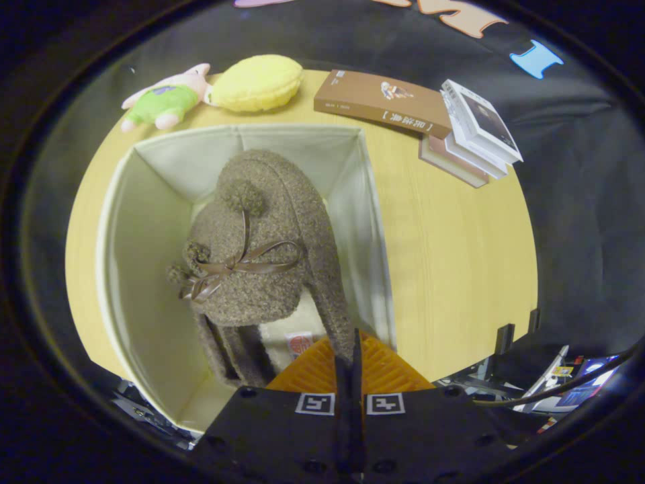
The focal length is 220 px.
**Please report the distance between the lens and the point at (312,353).**
Close to 107 mm.

**I'd like to know the distance between the point at (312,353) and the point at (390,195).**
It comes to 306 mm.

**Would the point at (390,195) be more than 200 mm from the camera in this shot? Yes or no?**
yes

**Find the depth of the point at (465,192).**
383 mm.

